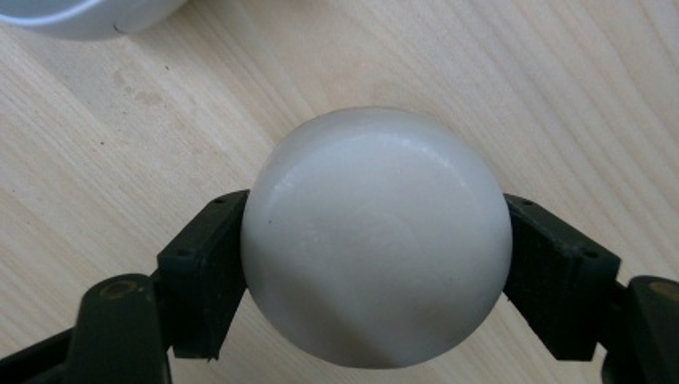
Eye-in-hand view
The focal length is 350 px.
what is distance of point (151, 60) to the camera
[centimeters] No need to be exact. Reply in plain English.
From the viewpoint of this photo, point (151, 60) is 14 cm away.
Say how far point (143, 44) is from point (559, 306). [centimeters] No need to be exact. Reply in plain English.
Point (143, 44) and point (559, 306) are 16 cm apart.
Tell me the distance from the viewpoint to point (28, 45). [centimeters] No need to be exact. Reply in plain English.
Point (28, 45) appears at a camera distance of 14 cm.
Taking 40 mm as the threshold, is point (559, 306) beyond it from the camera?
yes
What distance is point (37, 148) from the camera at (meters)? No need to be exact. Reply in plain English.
In this image, the depth of point (37, 148) is roughly 0.15 m.
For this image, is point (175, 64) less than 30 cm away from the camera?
yes
